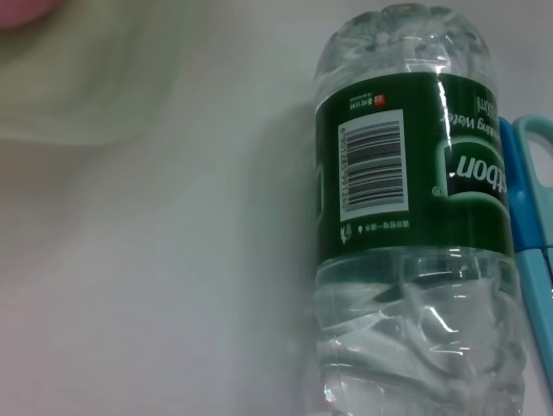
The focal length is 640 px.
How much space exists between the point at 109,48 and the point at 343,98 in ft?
0.33

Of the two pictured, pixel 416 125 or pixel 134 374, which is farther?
pixel 134 374

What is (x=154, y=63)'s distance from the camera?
244mm

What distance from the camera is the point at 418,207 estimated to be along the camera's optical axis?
6.73 inches

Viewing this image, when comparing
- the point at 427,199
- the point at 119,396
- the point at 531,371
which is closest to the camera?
the point at 427,199

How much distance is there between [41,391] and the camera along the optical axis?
0.662 feet

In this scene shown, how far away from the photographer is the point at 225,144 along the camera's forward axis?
0.785 feet

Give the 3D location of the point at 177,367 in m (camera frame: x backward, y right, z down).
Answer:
(-0.211, -0.032, 0.052)

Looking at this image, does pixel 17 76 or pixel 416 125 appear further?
pixel 17 76

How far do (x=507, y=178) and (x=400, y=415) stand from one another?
12.8cm

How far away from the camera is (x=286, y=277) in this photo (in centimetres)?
22.7

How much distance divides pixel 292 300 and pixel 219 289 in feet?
0.08

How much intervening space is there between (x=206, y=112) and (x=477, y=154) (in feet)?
0.35

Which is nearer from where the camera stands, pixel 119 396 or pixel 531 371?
pixel 119 396

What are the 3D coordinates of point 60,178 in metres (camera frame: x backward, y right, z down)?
(-0.224, -0.076, -0.011)

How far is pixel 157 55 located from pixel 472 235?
0.458 feet

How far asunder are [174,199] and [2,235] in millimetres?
58

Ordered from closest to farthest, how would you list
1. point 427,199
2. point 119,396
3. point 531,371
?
point 427,199 → point 119,396 → point 531,371

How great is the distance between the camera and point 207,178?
23.4 centimetres

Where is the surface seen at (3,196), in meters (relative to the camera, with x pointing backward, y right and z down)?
(-0.219, -0.093, -0.004)

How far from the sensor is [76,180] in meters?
0.23

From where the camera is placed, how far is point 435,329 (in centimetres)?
16.0

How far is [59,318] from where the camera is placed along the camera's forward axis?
20.9cm
